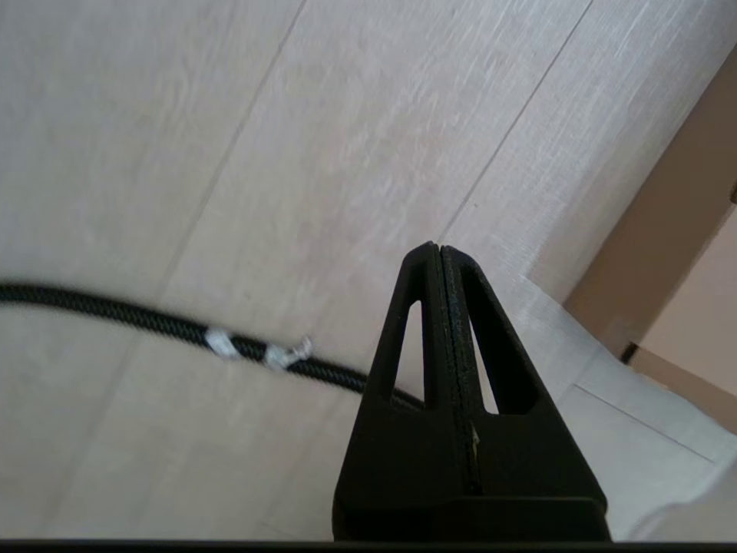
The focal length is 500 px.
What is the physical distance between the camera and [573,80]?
15.78 inches

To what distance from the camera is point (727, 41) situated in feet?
1.284

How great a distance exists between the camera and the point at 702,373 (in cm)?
47.0

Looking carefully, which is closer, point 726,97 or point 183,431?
point 726,97

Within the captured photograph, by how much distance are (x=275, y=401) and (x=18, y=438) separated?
0.257 m

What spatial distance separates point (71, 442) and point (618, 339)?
20.33 inches

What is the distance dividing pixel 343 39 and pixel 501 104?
13.8cm

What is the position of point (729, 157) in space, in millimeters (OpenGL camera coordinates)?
(260, 86, -343)

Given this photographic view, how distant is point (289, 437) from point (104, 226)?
0.259m

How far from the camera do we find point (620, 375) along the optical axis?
479mm

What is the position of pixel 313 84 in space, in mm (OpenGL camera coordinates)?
(-44, 154, -404)

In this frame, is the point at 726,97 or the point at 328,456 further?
the point at 328,456

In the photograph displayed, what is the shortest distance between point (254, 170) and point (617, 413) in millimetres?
422

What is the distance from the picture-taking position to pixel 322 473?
51.2 centimetres

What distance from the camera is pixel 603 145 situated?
1.365 feet

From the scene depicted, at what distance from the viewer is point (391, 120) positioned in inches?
16.20

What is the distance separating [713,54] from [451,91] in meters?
0.220

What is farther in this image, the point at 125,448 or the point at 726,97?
the point at 125,448

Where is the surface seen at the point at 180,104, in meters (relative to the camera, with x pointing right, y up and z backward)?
(-0.152, 0.138, -0.409)

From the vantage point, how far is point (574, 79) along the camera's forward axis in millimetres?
401

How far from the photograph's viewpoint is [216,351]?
46.1 centimetres
